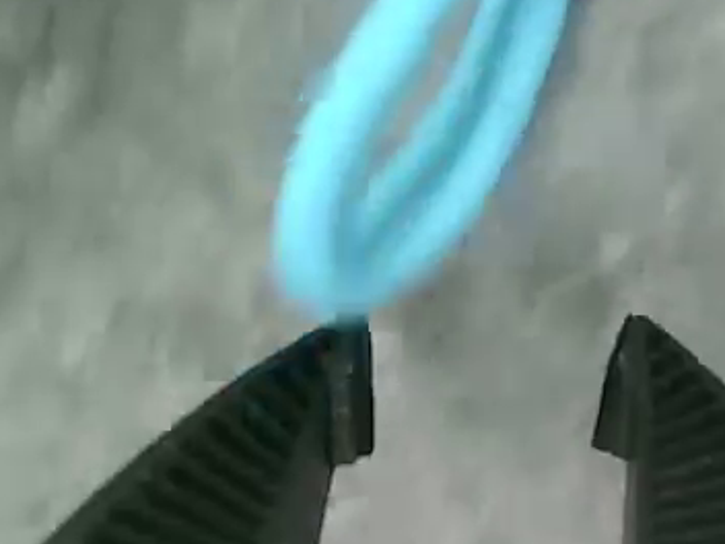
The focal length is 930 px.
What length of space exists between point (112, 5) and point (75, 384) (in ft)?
0.188

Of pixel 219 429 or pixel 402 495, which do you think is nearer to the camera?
pixel 219 429

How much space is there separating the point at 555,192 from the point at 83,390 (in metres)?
0.075

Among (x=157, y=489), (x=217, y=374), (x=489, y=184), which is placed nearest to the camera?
(x=157, y=489)

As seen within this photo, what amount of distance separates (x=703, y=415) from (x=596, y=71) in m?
0.044

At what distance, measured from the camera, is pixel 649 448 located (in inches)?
4.03

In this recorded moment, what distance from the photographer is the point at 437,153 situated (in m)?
0.116

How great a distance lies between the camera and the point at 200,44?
0.387 ft

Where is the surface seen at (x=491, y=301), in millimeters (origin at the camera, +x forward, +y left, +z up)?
(131, -18, -4)

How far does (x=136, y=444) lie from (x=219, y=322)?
0.026 m

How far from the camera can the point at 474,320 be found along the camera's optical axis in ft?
0.436

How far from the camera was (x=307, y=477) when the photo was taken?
4.30 inches

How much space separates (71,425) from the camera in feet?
0.484

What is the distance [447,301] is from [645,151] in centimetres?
3.5

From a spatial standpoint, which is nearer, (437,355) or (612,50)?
(612,50)

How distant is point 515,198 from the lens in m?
0.124

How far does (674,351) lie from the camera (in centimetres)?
12.0

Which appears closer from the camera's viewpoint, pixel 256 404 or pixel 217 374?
pixel 256 404

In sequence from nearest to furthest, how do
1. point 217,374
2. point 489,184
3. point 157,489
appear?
point 157,489, point 489,184, point 217,374

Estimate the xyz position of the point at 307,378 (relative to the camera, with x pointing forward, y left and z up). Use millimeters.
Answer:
(118, 7, -13)

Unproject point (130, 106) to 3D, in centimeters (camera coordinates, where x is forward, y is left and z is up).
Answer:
(12.3, 3.0, 2.2)

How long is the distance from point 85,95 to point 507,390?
0.235 ft

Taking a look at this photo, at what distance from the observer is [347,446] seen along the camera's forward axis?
0.393ft
